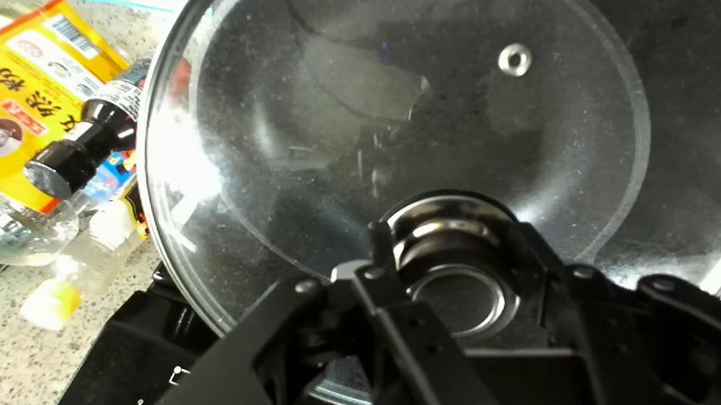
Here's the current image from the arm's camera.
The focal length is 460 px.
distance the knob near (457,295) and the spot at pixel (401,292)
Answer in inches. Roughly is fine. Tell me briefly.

Approximately 2 inches.

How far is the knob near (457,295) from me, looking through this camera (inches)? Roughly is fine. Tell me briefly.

The knob near (457,295) sits about 6 inches away.

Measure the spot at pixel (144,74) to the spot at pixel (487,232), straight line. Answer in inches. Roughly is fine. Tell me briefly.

Close to 13 inches.

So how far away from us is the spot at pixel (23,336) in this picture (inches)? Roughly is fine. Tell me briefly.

18 inches, roughly.

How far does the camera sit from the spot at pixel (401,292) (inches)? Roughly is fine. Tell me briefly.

Estimated at 5 inches.

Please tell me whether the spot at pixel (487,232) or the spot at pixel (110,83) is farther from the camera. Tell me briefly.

The spot at pixel (110,83) is more distant.

